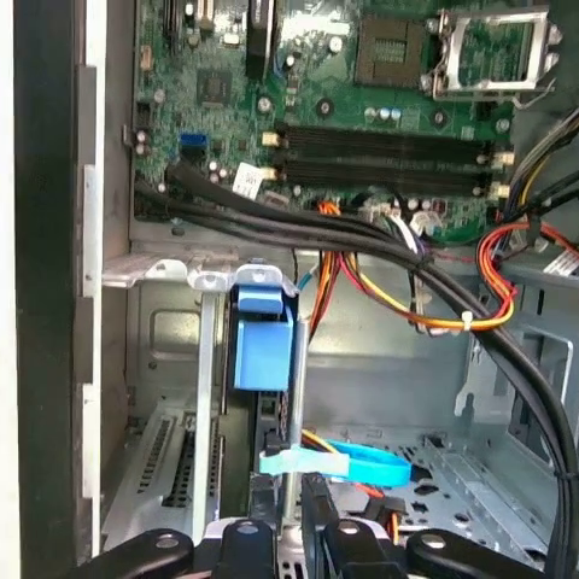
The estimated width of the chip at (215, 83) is 2.1 cm.
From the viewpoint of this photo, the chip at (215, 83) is 29.9 cm away.
